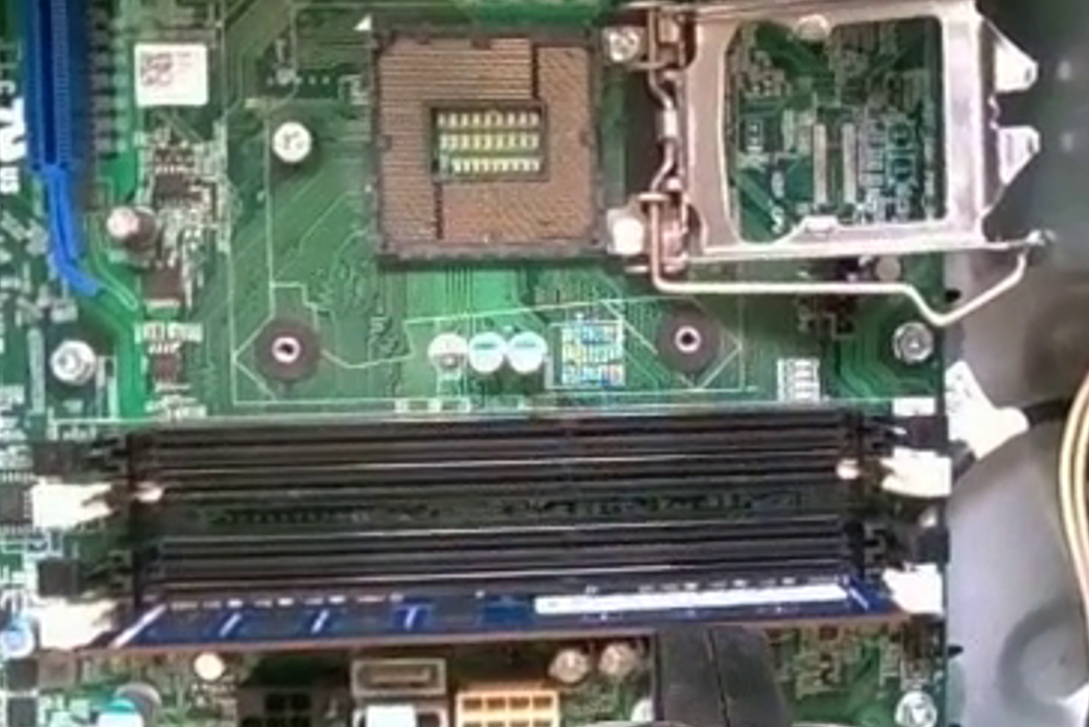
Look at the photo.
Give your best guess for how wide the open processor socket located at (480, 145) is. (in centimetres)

4.0 centimetres

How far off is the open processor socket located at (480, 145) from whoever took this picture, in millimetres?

219 millimetres

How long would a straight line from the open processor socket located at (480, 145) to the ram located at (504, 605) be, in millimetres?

84 millimetres

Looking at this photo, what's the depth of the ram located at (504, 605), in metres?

0.210 metres

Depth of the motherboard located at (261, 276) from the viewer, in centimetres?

21.9 centimetres

